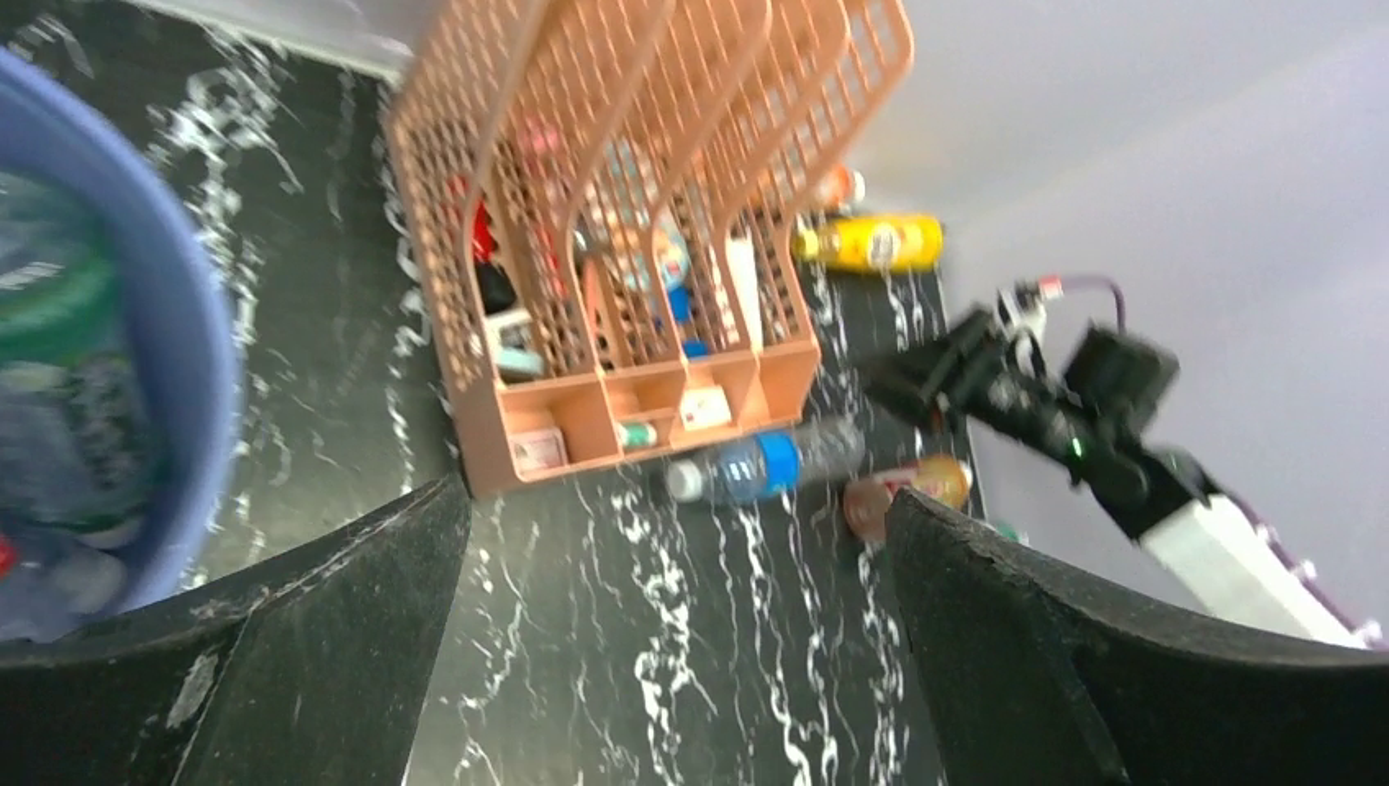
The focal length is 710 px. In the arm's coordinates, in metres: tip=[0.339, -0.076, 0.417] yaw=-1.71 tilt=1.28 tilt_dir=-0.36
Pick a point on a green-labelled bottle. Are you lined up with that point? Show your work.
Green-labelled bottle: at (49, 311)
Where the gripper would land, going straight down: (311, 590)
Error right in the image ~ -0.133 m
Error up in the image ~ 0.076 m
Image right, in the arm's axes = (cos(yaw), sin(yaw)) = (cos(-1.71), sin(-1.71)) = (-0.139, -0.990)
Image up, in the arm's axes = (-sin(yaw), cos(yaw)) = (0.990, -0.139)
Move = error right * image right + error up * image up = -0.133 * (-0.139, -0.990) + 0.076 * (0.990, -0.139) = (0.094, 0.121) m
Target = tip + move = (0.339, -0.076) + (0.094, 0.121) = (0.433, 0.045) m
Distance to move = sqrt(0.094**2 + 0.121**2) = 0.153 m
Lined up (within 0.02 m)? 0.153 >= 0.02, so no
